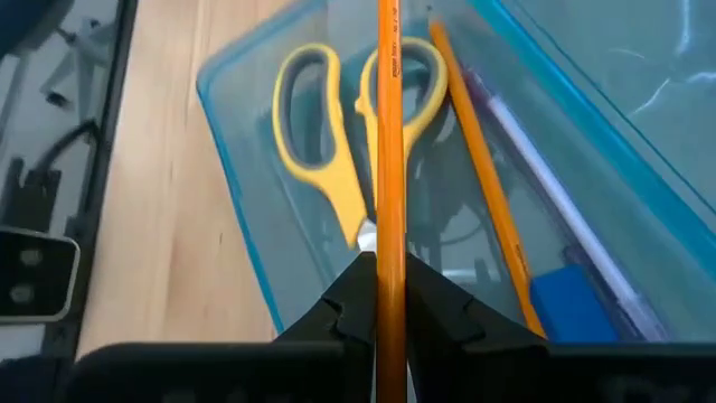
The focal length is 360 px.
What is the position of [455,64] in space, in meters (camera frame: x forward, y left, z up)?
(0.164, -0.046, 0.063)

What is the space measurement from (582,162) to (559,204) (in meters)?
0.022

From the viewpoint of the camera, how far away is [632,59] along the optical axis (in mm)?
150

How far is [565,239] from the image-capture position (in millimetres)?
138

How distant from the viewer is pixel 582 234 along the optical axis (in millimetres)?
132

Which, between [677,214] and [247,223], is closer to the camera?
[677,214]

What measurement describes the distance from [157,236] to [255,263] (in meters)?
0.067

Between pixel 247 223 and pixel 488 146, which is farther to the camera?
pixel 247 223

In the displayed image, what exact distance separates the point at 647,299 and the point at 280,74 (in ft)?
0.567

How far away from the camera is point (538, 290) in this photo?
0.127 meters

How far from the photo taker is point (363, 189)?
0.159m

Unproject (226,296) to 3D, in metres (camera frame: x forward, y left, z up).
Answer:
(0.177, 0.062, -0.045)

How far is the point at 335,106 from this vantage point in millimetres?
158

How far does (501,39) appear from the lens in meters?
0.171

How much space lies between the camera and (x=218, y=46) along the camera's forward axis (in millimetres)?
228

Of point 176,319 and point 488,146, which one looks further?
point 176,319

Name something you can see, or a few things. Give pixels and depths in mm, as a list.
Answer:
- purple pen [561,202]: 138 mm
- small blue eraser [576,305]: 123 mm

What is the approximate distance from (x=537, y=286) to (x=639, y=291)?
0.033m
